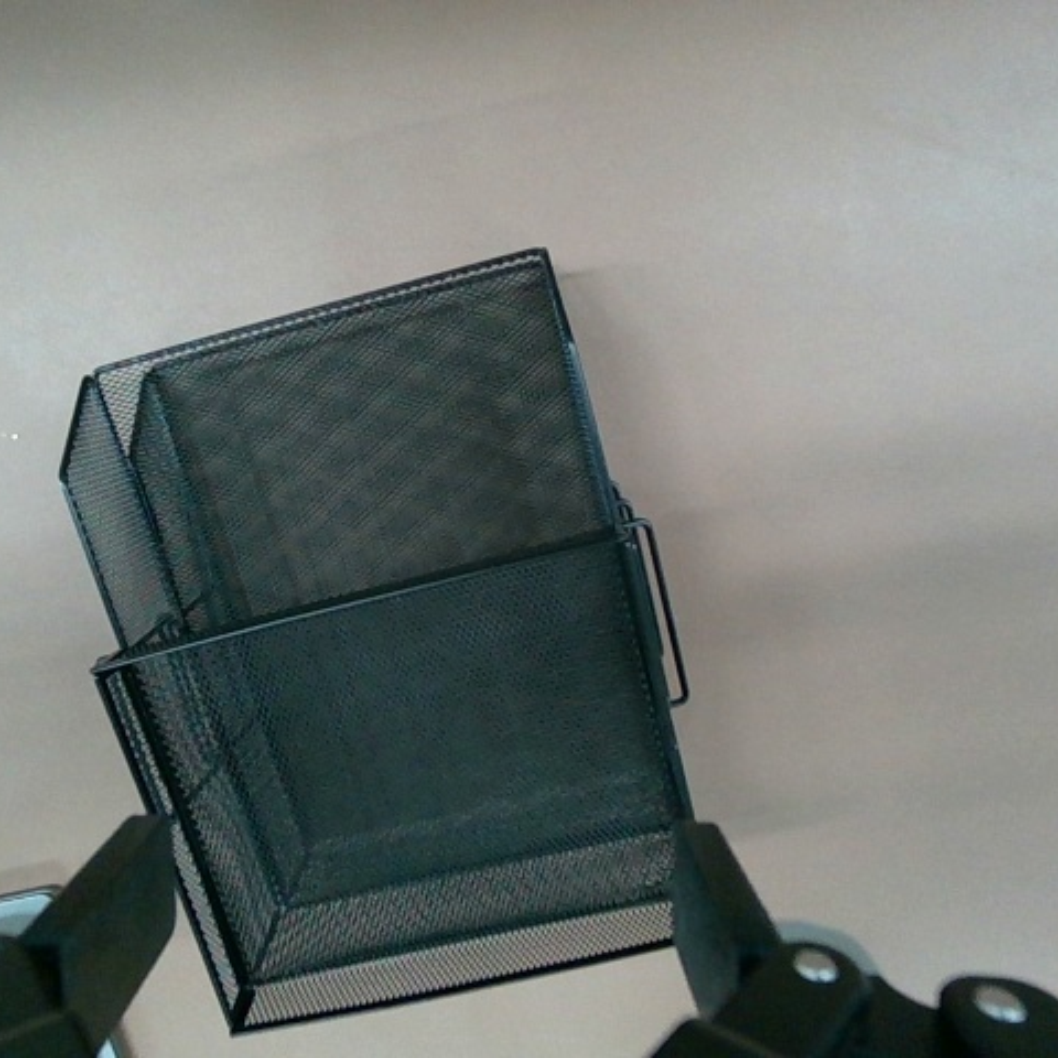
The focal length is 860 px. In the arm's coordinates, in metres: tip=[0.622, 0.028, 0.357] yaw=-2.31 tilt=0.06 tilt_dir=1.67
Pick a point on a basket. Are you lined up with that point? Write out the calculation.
Basket: at (386, 684)
Spot straight below the gripper: (489, 534)
Offset right in the image ≈ -0.065 m
Offset up in the image ≈ -0.095 m
Image right, in the arm's axes = (cos(yaw), sin(yaw)) = (cos(-2.31), sin(-2.31)) = (-0.674, -0.739)
Image up, in the arm's axes = (-sin(yaw), cos(yaw)) = (0.739, -0.674)
Move = offset right × image right + offset up × image up = -0.065 × (-0.674, -0.739) + (-0.095) × (0.739, -0.674) = (-0.026, 0.112) m
Target = tip + move = (0.622, 0.028) + (-0.026, 0.112) = (0.596, 0.140) m
Length of the move = √((-0.026)² + 0.112²) = 0.115 m
Lined up (within 0.02 m)? 0.115 ≥ 0.02, so no
